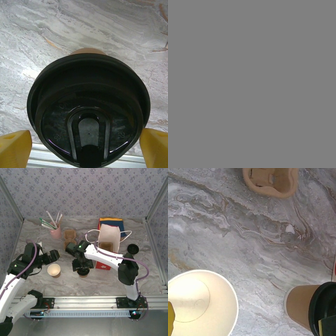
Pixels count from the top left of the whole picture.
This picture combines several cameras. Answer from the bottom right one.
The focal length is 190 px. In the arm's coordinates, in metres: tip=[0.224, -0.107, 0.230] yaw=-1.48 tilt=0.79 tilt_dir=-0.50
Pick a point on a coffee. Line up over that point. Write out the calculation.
Coffee: at (321, 309)
Going straight down, the gripper lands at: (197, 286)
Gap right in the picture ≈ 0.150 m
Gap up in the picture ≈ -0.030 m
Picture right, in the arm's axes = (cos(yaw), sin(yaw)) = (cos(-1.48), sin(-1.48)) = (0.091, -0.996)
Picture up, in the arm's axes = (-sin(yaw), cos(yaw)) = (0.996, 0.091)
Move = gap right × picture right + gap up × picture up = 0.150 × (0.091, -0.996) + (-0.030) × (0.996, 0.091) = (-0.016, -0.152) m
New position = tip + move = (0.224, -0.107) + (-0.016, -0.152) = (0.208, -0.259) m
Length of the move = √((-0.016)² + (-0.152)²) = 0.153 m
Lined up before the move (within 0.02 m)? 0.153 ≥ 0.02, so no
